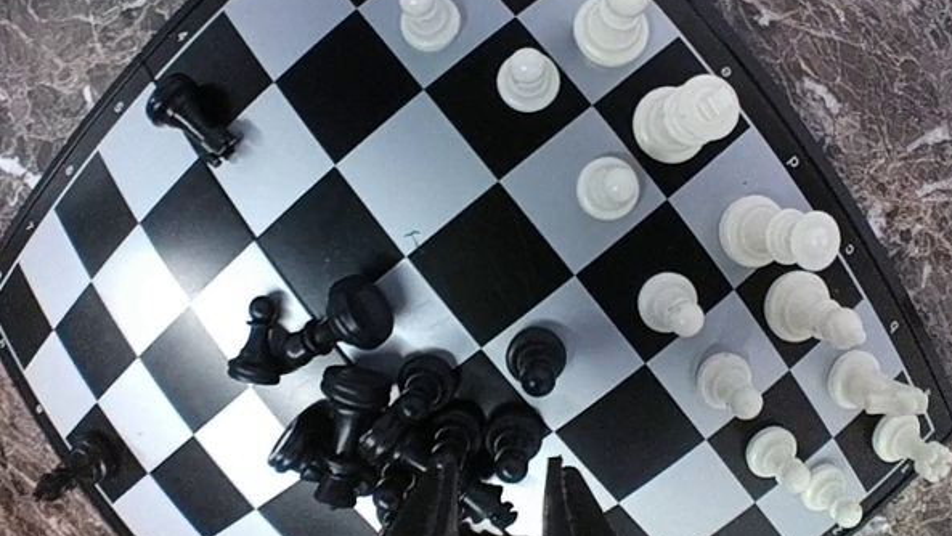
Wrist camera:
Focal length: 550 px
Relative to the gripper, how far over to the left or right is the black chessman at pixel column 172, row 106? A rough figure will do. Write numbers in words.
Left: nine centimetres

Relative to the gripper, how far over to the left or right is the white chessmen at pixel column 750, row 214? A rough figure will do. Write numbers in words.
Right: six centimetres

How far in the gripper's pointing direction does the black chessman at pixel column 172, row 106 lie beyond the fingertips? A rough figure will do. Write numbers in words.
Seven centimetres

